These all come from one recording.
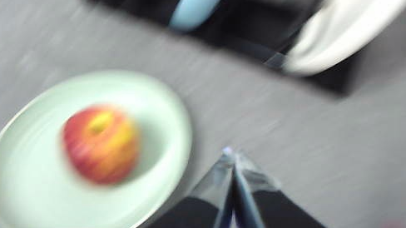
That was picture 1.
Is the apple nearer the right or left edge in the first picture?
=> Left.
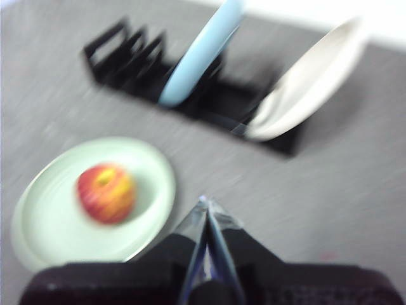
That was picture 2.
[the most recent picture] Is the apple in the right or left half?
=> Left.
